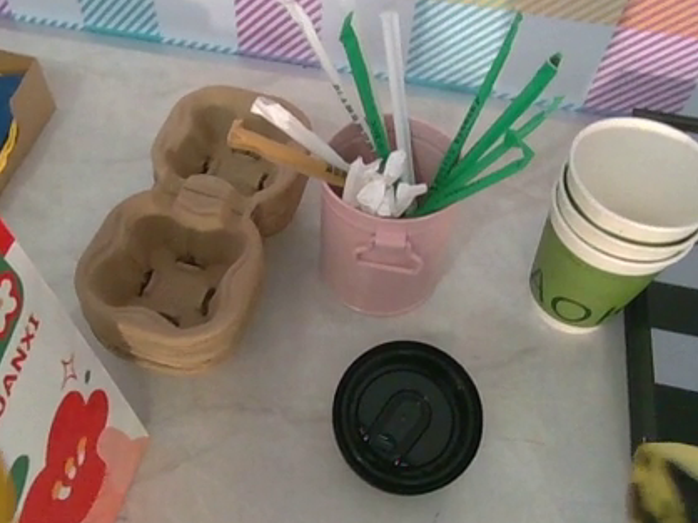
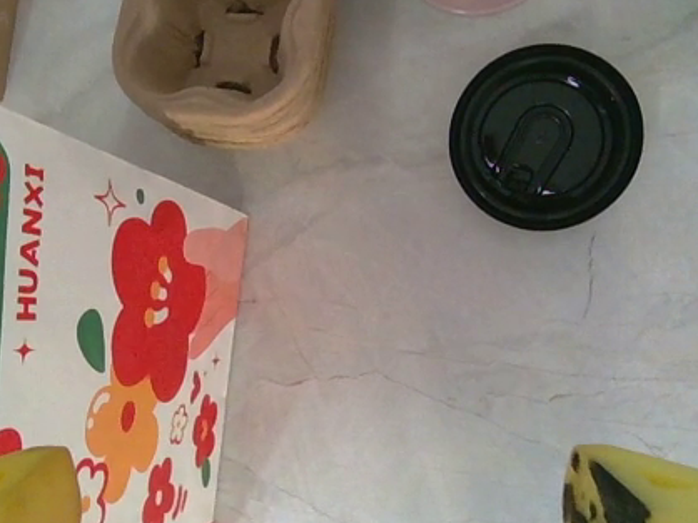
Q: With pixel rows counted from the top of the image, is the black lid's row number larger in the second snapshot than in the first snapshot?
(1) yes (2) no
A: (2) no
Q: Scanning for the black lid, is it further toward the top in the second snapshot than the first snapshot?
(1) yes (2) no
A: (1) yes
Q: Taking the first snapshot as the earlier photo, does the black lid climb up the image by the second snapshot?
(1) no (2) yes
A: (2) yes
